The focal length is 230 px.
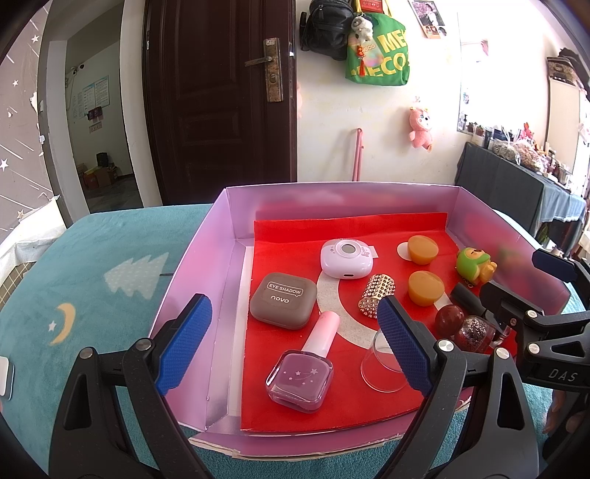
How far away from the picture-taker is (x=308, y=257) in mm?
238

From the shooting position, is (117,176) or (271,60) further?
(117,176)

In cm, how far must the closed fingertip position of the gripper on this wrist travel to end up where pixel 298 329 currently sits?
4.9

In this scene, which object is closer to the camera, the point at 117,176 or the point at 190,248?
the point at 190,248

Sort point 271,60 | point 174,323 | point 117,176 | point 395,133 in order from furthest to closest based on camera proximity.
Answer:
point 117,176
point 395,133
point 271,60
point 174,323

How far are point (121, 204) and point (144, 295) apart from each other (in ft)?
9.582

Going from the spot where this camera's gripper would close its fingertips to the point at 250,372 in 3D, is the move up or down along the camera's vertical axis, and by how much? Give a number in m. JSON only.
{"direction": "down", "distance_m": 0.060}

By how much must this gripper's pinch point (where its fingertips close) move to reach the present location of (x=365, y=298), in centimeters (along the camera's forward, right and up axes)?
(3.8, 5.7, -1.5)

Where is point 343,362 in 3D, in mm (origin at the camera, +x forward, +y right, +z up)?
(140, 35, -90)

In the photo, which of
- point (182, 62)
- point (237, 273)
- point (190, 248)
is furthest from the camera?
point (182, 62)

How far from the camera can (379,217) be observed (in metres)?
0.253

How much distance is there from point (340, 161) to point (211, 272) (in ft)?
3.699

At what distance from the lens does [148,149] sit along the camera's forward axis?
1049 millimetres

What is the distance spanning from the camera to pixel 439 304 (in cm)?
17.4

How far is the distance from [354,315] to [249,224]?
5.97 inches

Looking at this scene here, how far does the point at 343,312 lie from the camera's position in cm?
17.9

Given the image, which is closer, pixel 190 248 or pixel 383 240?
pixel 190 248

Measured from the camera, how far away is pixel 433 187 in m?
0.246

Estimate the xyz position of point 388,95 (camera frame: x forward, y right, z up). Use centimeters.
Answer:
(95.5, 50.3, 73.3)

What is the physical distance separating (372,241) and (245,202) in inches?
5.99

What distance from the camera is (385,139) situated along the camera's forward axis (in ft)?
3.578

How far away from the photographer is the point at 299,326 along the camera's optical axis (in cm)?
16.0

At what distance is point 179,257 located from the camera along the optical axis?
9.57 inches

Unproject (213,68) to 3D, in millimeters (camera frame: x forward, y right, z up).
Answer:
(698, -322, 673)

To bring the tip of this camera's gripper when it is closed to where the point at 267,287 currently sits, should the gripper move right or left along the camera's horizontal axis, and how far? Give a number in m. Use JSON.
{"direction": "left", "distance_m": 0.020}

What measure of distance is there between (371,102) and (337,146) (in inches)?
12.16

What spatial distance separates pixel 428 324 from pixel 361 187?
0.524 ft
